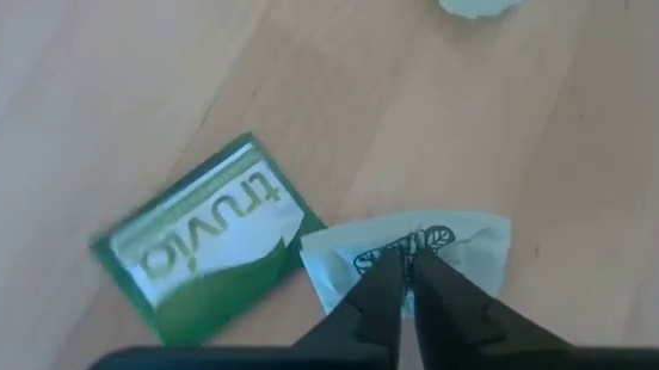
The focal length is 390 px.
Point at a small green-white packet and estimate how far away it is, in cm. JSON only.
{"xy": [201, 252], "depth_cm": 10.4}
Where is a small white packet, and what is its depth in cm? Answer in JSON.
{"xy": [466, 236], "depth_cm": 11.1}
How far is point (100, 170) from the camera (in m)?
0.105
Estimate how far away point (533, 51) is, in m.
0.124
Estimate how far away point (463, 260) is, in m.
0.110
